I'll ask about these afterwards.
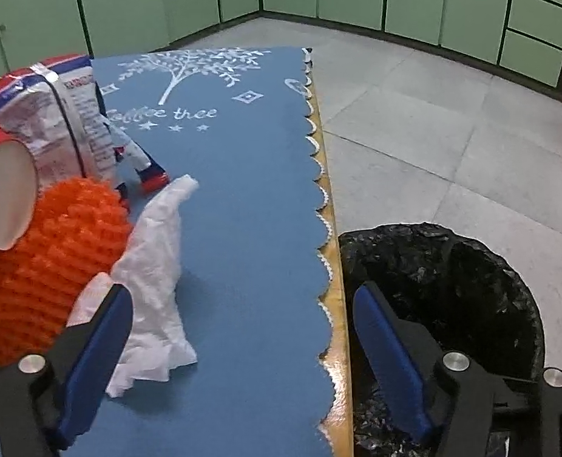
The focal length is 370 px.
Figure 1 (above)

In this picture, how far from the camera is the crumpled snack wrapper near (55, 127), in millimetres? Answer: Around 195 millimeters.
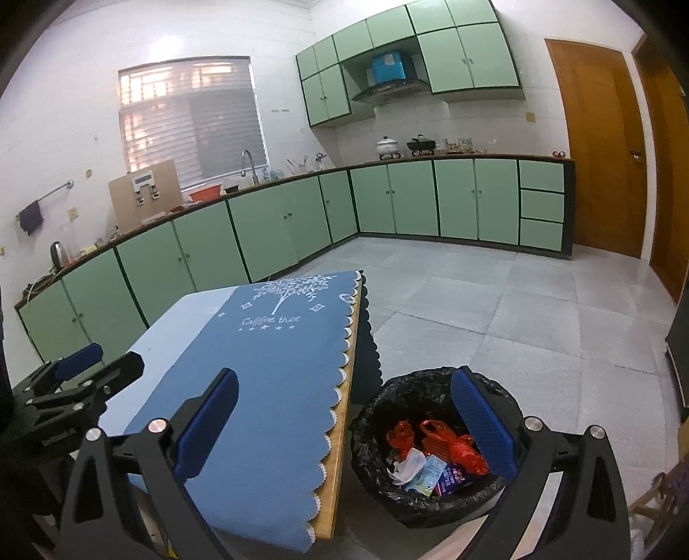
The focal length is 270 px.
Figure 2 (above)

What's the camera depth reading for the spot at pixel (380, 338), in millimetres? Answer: About 1224 millimeters from the camera.
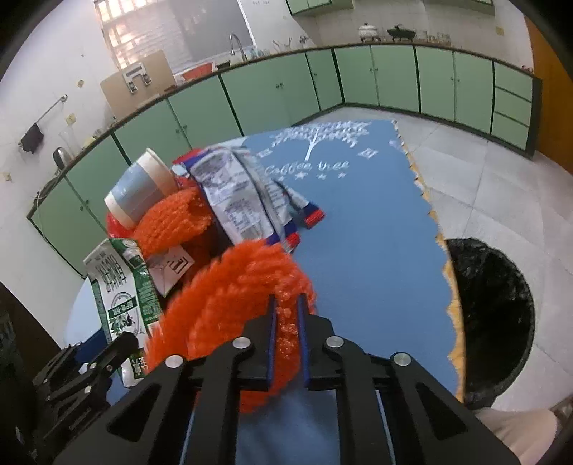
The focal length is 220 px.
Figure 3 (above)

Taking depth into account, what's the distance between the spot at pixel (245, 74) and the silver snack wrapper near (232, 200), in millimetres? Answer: It comes to 1800 millimeters.
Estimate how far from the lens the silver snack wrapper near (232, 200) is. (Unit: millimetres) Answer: That's 165 millimeters.
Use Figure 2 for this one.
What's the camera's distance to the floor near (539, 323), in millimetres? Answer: About 1045 millimeters from the camera.
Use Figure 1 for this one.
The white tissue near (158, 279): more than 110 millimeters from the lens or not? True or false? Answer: True
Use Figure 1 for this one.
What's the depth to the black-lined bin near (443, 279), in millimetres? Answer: Around 514 millimeters.
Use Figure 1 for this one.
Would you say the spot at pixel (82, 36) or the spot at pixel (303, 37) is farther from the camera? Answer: I think the spot at pixel (303, 37).
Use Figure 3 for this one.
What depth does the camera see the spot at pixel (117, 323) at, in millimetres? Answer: The depth is 146 millimeters.
